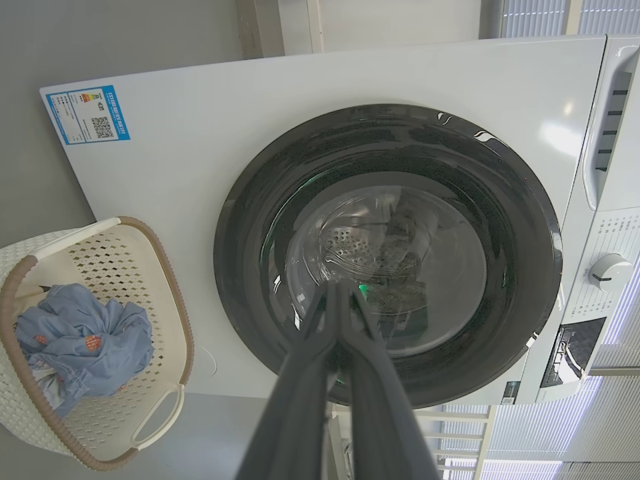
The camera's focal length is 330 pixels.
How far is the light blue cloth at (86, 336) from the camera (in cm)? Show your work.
Actual size: about 14.7 cm
Endpoints: (57, 285), (116, 390)
Apparent size = sqrt((116 - 57)^2 + (390 - 285)^2) = 120 px
Depth = focal length * actual size / apparent size = 330 * 14.7 / 120 = 40.4 cm
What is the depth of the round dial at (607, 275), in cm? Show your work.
Actual size: about 5.1 cm
Endpoints: (599, 288), (622, 257)
Apparent size = sqrt((622 - 599)^2 + (288 - 257)^2) = 39 px
Depth = focal length * actual size / apparent size = 330 * 5.1 / 39 = 43.2 cm
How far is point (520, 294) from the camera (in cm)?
42.8
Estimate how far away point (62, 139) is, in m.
0.427
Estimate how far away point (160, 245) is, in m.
0.462
